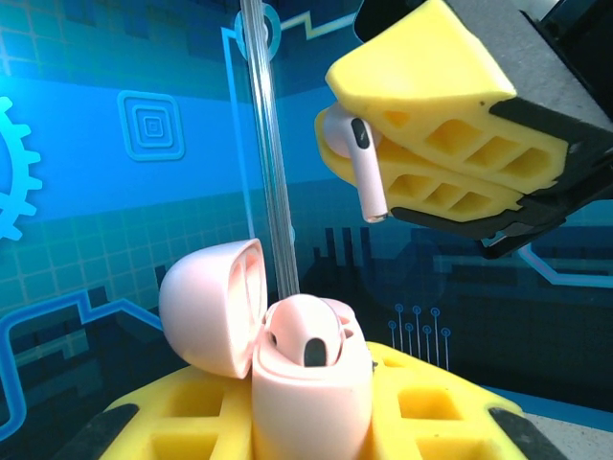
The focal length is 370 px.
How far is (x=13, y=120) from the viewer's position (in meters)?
0.484

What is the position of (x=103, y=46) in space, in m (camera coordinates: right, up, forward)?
(-0.318, 0.287, 0.578)

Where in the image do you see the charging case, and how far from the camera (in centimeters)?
(311, 379), 5.4 centimeters

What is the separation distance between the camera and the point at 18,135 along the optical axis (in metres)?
0.488

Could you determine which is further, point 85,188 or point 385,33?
point 85,188

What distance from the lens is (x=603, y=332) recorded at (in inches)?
22.68

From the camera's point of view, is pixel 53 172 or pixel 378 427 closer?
pixel 378 427

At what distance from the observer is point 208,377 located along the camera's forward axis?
0.069 metres

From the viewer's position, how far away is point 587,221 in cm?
56.1

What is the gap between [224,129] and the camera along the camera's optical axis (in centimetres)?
77.5

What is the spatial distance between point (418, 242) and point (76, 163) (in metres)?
0.595

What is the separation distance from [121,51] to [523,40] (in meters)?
0.664

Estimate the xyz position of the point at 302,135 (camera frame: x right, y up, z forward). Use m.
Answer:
(-0.009, 0.207, 0.822)

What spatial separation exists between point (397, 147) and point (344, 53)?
71.4 centimetres

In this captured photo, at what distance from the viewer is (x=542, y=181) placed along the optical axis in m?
0.102

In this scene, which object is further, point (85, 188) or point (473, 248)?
point (473, 248)

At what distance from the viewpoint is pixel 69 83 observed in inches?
21.21

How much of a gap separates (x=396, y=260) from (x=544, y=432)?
0.360 metres

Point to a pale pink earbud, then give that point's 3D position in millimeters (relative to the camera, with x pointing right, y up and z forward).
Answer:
[356,154], at (12, 18, 89)
